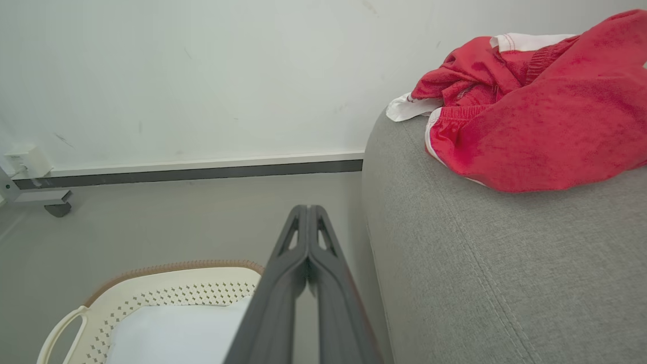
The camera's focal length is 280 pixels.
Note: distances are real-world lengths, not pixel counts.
How distant is the point at (122,137) from the point at (356,250)? A rough figure will do.
=> approx 29 inches
Determine whether the point at (605,211) is positioned farther from the camera than the point at (134,1). (Y/N)
=> N
Tell me how far into the scene the point at (469,37) sits, measured from the camera. A rough figure will do.
=> The camera is 25 inches from the point at (469,37).
